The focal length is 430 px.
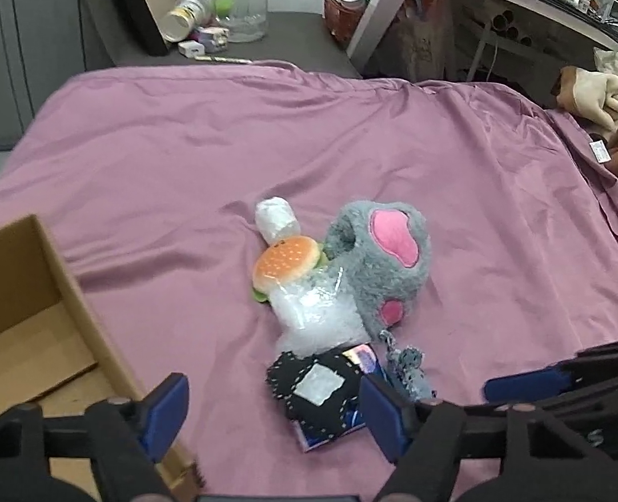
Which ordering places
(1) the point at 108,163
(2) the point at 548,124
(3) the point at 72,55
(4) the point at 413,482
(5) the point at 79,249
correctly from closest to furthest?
(4) the point at 413,482 → (5) the point at 79,249 → (1) the point at 108,163 → (2) the point at 548,124 → (3) the point at 72,55

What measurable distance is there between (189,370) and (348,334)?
0.117 m

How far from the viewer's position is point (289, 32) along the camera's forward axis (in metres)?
0.875

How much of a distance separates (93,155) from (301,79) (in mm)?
317

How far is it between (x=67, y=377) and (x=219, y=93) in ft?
1.335

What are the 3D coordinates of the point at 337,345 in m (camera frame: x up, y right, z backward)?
(-0.065, 0.020, -0.292)

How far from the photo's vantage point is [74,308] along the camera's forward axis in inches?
9.70

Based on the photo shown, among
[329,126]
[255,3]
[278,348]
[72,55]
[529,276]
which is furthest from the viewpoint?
[72,55]

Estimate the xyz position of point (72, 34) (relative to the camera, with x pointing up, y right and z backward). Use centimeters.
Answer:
(63.0, -65.1, -95.5)

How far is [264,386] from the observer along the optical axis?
11.34 inches

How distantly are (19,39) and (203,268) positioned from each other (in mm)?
1147

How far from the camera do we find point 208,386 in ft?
0.928

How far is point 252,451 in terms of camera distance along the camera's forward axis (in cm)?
25.6

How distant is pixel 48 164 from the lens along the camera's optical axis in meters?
0.404

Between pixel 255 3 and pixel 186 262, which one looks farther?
pixel 255 3

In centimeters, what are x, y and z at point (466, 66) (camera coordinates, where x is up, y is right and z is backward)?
(48.0, 41.2, -97.8)

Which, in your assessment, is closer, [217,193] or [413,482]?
[413,482]

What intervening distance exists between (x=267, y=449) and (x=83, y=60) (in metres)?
1.204

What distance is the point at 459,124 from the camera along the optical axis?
0.557 meters

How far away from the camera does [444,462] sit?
71 millimetres

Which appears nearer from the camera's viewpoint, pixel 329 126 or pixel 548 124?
pixel 329 126

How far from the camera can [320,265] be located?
0.314 meters

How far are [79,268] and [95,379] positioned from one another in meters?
0.104
